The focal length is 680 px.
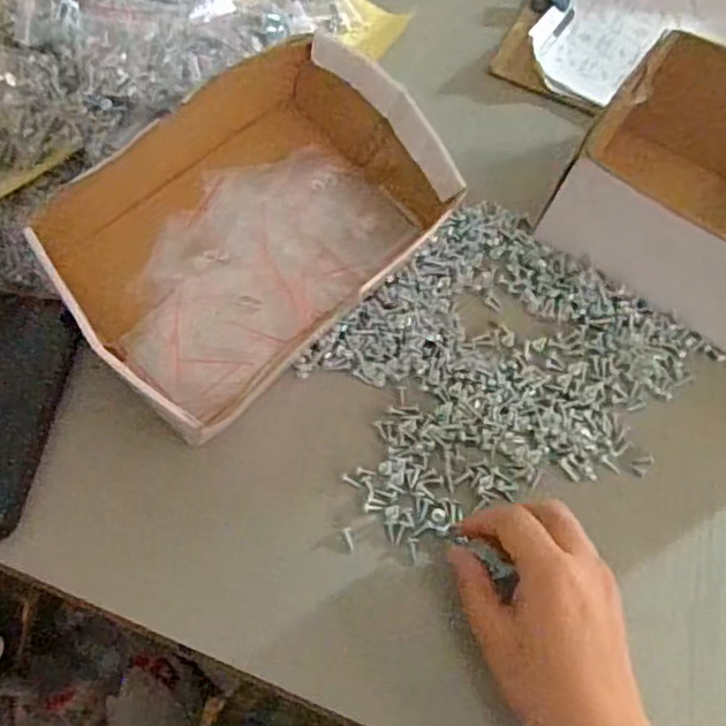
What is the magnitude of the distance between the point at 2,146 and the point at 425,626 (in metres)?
0.426

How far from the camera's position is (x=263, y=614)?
380mm

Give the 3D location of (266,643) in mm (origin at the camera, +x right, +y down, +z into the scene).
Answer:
(-55, 158, 371)

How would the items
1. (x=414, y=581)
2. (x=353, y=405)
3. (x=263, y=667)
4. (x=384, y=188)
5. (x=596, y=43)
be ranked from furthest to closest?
(x=596, y=43) > (x=384, y=188) > (x=353, y=405) > (x=414, y=581) > (x=263, y=667)

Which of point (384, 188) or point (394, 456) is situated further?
point (384, 188)

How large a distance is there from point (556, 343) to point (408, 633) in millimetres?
225

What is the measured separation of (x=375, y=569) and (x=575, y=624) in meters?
0.117

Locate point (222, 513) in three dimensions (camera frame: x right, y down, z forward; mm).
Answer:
(-88, 94, 410)

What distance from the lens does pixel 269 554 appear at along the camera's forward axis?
0.399 metres

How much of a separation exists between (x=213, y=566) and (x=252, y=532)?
0.101 feet

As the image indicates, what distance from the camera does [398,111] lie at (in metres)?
0.460

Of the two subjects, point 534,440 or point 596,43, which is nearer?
point 534,440

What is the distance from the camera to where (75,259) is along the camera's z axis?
0.420 meters

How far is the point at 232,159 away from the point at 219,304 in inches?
4.51

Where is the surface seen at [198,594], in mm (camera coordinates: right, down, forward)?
(-96, 135, 380)

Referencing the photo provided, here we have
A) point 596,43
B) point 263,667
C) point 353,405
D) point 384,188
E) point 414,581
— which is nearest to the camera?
point 263,667

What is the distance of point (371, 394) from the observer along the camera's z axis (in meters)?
0.454

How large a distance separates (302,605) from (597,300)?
296 millimetres

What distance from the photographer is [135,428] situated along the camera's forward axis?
0.423 meters

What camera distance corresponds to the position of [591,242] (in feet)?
1.706

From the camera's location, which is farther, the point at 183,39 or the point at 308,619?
the point at 183,39

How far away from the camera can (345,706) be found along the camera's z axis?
365mm

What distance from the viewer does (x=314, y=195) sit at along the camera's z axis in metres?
0.481
